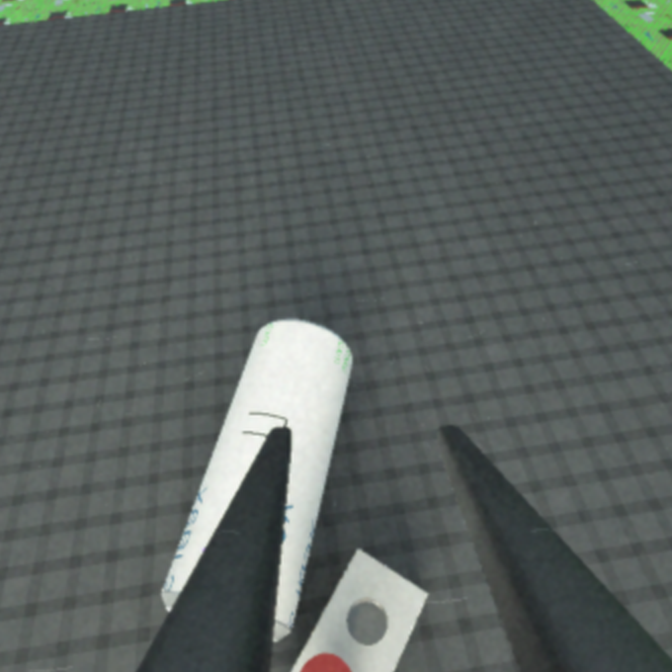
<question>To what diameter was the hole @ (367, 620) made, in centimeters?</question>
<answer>1.6</answer>
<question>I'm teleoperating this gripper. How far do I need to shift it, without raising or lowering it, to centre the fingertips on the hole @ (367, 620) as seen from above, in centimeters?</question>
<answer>2.3</answer>
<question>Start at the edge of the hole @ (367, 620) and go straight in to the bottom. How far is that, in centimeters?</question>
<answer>1.0</answer>
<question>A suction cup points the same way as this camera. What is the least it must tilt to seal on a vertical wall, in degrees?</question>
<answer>55</answer>
